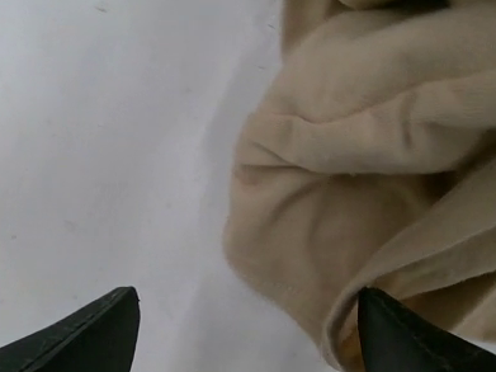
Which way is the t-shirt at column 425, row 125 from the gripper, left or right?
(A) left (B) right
(B)
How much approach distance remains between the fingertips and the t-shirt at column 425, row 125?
1.8cm.
